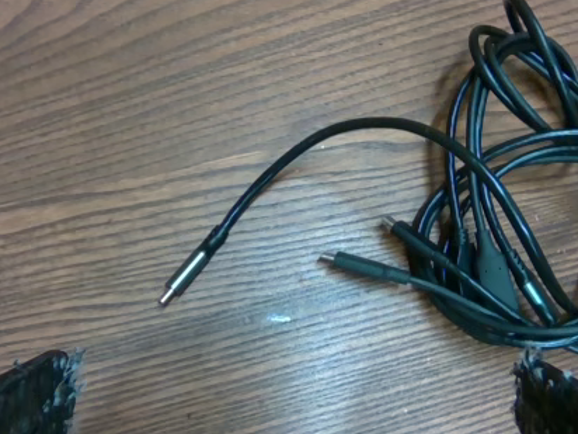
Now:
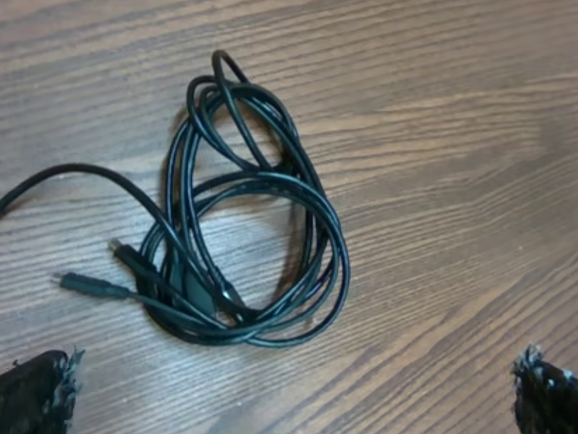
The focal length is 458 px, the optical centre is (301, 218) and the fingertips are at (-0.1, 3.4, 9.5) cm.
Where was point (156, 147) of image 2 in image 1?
[418, 114]
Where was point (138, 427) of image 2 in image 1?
out of view
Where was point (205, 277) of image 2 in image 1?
[512, 260]
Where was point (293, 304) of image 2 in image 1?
out of view
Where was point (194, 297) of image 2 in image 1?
[490, 286]
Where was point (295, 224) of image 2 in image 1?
out of view
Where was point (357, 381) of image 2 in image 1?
out of view
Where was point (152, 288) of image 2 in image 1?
[436, 274]
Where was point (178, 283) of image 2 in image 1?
[467, 269]
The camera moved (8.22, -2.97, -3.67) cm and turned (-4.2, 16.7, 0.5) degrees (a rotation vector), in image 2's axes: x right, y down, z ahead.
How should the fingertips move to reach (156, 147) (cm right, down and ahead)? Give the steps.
Match in image 1: (418, 114)
Lens distortion: small
With the camera's turn undone = (418, 114) rotated by (4.2, -16.7, -0.5) degrees = (282, 81)
Shift in x = 282 - 156 = 126 px
Pixels from centre = 282 - 301 = -19 px
Depth = (focal length * move right - pixels from centre * move ahead) / shift = (458 * 8.22 - (-19) * (-3.67)) / 126 = (3764.76 - 69.73) / 126 = 3695.03 / 126 = 29.3 cm
Right of the camera = (x - centre x) * depth / focal length = (156 - 301) * 29.3 / 458 = -9.3 cm
Down from the camera = (y - centre y) * depth / focal length = (147 - 218) * 29.3 / 458 = -4.5 cm
Offset = (right, down, depth) - fingertips = (-9.3, -4.5, 29.3) - (-0.1, 3.4, 9.5) = (-9.2, -7.9, 19.8) cm
Would closing now pinch that exact spot? no
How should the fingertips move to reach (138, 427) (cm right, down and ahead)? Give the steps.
Match in image 1: out of view, so can't triangulate
Depth ~ 24.5 cm
Right of the camera = (x - centre x) * depth / focal length = (138 - 301) * 24.5 / 458 = -8.7 cm
Down from the camera = (y - centre y) * depth / focal length = (427 - 218) * 24.5 / 458 = 11.2 cm
Offset = (right, down, depth) - fingertips = (-8.7, 11.2, 24.5) - (-0.1, 3.4, 9.5) = (-8.6, 7.8, 15.0) cm
Would closing now pinch that exact spot? no
